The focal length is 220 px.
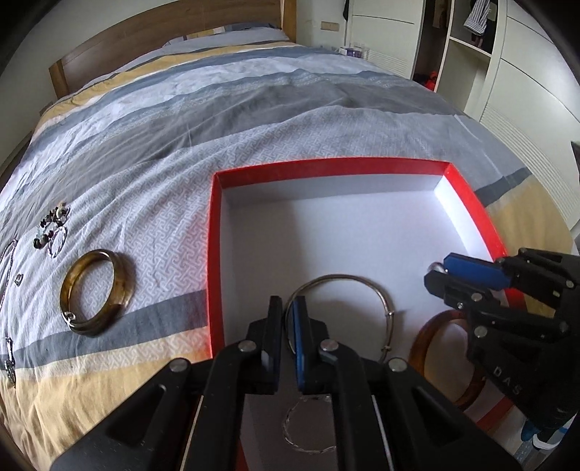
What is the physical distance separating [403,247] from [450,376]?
10.4 cm

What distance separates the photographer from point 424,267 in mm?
143

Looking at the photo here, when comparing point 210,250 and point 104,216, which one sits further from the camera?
point 104,216

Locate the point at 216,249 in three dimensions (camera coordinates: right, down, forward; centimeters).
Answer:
(-3.9, 0.3, 11.8)

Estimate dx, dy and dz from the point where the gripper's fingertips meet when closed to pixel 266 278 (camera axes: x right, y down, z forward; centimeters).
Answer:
(-1.3, -1.3, 0.9)

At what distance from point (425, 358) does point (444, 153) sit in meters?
0.257

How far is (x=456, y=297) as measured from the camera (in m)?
0.101

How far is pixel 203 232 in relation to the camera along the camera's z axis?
156mm

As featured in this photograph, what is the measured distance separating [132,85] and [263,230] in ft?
3.186

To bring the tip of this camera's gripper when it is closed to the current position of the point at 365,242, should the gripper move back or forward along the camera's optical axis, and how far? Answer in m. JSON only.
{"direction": "forward", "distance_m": 0.023}

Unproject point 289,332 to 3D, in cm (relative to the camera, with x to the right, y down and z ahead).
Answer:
(0.1, 5.2, 12.4)

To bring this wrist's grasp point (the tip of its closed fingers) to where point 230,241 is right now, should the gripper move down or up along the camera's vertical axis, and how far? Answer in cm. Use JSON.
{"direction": "up", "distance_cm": 3.7}

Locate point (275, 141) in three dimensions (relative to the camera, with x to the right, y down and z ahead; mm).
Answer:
(-12, -106, 213)

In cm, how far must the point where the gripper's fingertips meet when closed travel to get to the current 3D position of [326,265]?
3.6

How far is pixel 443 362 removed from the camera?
0.107 meters

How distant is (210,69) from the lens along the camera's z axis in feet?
1.623

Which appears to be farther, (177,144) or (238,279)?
(177,144)

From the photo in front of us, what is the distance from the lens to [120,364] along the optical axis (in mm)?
97

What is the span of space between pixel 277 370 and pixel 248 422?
57mm

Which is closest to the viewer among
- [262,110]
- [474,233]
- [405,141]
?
[474,233]

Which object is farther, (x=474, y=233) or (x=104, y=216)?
(x=104, y=216)

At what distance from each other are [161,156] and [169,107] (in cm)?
19.2

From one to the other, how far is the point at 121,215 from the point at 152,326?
118 mm

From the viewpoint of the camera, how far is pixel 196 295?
12.9cm

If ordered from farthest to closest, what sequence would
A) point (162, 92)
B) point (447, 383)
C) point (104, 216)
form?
point (162, 92) → point (104, 216) → point (447, 383)

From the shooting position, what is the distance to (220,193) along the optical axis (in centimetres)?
14.2

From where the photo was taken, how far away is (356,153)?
20.7 centimetres
